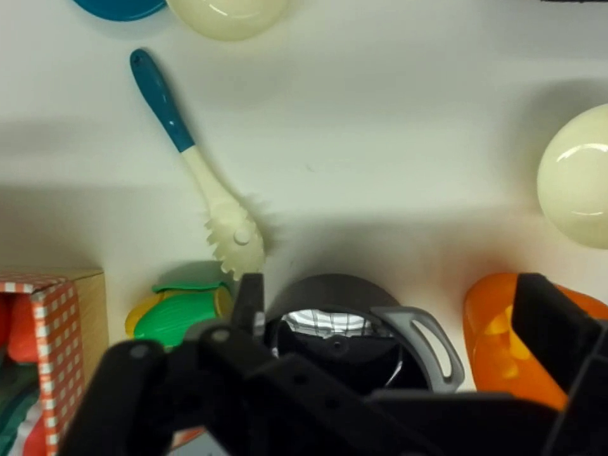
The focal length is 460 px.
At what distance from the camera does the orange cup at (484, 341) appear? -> 26.6 cm
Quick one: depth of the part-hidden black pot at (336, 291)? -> 27.3 cm
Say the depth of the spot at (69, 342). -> 27.9 cm
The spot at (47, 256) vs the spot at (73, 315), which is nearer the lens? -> The spot at (73, 315)
